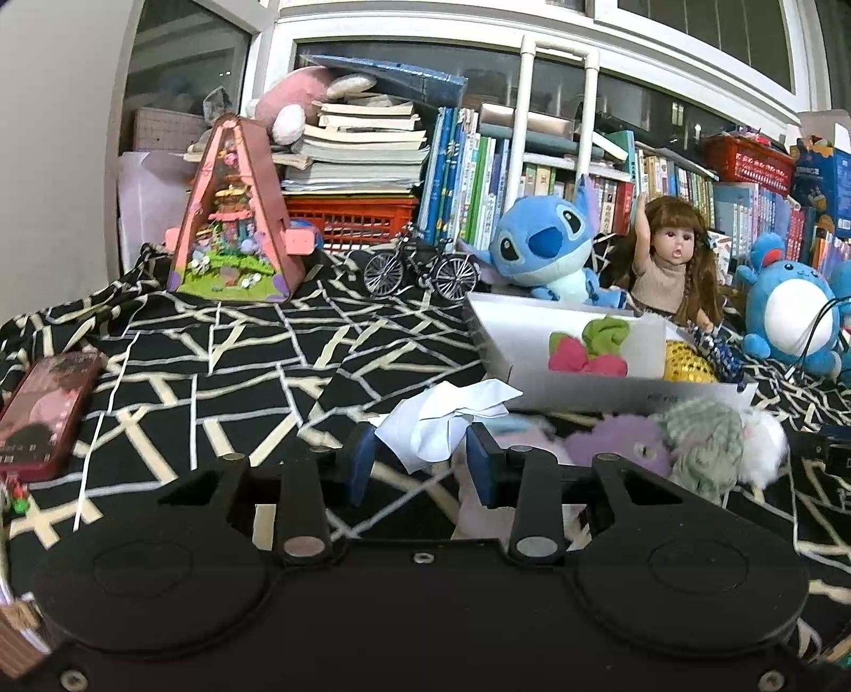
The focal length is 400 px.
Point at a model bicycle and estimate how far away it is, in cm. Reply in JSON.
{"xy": [450, 272], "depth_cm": 59.6}
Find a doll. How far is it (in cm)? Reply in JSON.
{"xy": [663, 263], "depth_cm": 53.2}
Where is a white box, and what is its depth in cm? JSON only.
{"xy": [509, 328], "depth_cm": 48.0}
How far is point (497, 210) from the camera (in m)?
0.625
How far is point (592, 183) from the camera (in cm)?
61.2
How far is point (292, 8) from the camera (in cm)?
64.0
